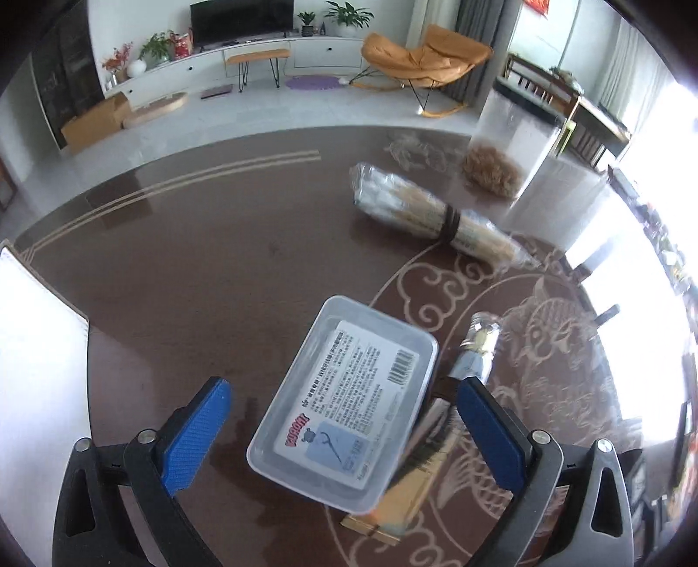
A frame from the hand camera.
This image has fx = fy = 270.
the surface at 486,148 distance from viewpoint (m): 0.22
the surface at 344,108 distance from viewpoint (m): 1.40
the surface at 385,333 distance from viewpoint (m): 0.12
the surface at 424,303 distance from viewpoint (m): 0.16
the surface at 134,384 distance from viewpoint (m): 0.12
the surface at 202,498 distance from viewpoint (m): 0.10
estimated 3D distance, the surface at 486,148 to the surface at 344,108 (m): 1.61
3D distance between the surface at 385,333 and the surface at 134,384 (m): 0.15
